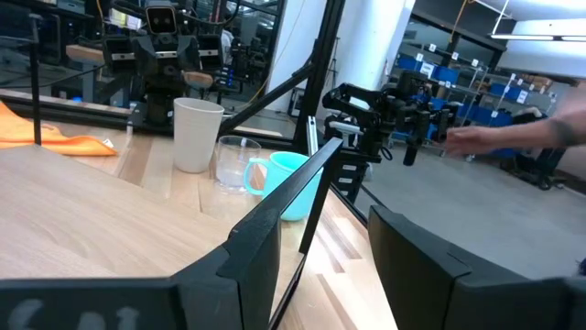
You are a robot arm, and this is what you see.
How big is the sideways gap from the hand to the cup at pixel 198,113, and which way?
Maybe 17.5 cm to the left.
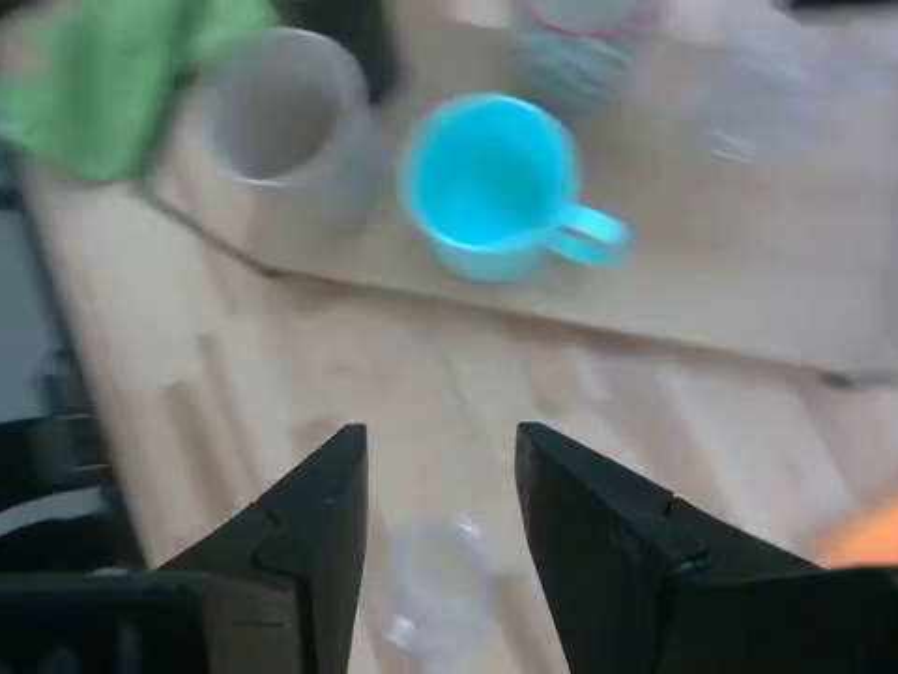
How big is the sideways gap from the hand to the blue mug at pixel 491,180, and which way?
Maybe 5.7 cm to the right.
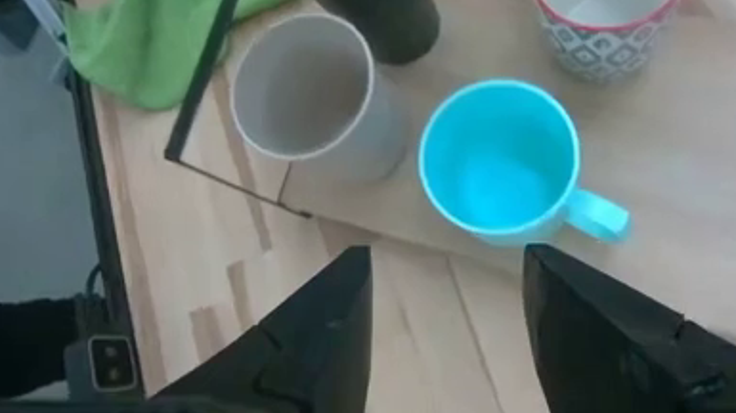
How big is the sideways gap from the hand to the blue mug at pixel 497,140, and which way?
Maybe 5.9 cm to the right.
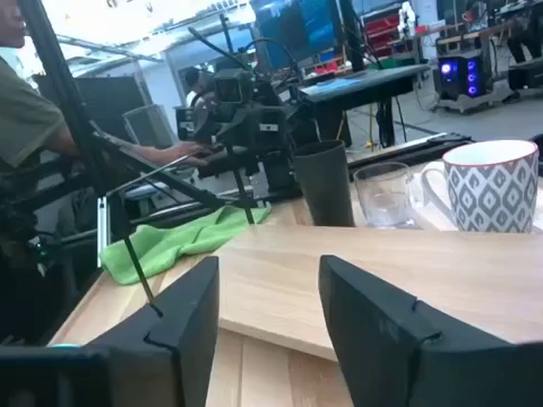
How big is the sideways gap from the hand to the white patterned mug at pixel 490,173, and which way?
Maybe 24.5 cm to the right.
